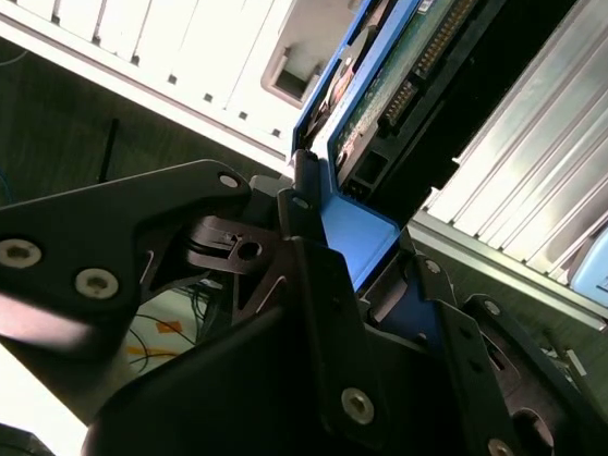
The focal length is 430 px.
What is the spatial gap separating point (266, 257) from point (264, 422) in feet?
0.18

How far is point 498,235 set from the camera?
53.1cm

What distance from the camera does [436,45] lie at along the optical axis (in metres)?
0.12

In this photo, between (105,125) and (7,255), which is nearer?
(7,255)

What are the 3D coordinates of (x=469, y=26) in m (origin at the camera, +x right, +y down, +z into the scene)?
(0.042, -0.052, 0.109)

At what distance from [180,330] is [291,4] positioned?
1.33m

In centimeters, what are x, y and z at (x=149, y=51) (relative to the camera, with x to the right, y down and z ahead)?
(-15.5, -17.7, 43.3)

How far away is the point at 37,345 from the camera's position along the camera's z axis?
0.07 m

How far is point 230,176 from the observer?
0.379 ft

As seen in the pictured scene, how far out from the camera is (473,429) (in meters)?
0.07

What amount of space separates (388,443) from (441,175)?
0.271ft

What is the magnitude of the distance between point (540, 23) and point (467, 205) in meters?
0.43

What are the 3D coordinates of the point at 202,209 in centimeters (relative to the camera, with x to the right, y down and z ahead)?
(-2.4, -0.4, 10.2)

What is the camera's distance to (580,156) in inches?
18.77

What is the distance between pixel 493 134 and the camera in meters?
0.47

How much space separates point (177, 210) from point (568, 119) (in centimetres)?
49.0

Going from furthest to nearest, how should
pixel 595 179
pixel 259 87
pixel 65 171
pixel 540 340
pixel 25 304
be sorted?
pixel 540 340 > pixel 65 171 > pixel 595 179 > pixel 259 87 > pixel 25 304

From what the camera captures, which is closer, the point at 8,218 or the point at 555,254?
the point at 8,218

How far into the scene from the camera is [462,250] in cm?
54.4

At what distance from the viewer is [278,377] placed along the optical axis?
0.07 m

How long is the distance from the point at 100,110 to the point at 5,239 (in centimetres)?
139.4

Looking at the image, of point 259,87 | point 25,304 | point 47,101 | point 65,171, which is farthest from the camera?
point 65,171

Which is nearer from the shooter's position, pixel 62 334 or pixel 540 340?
pixel 62 334
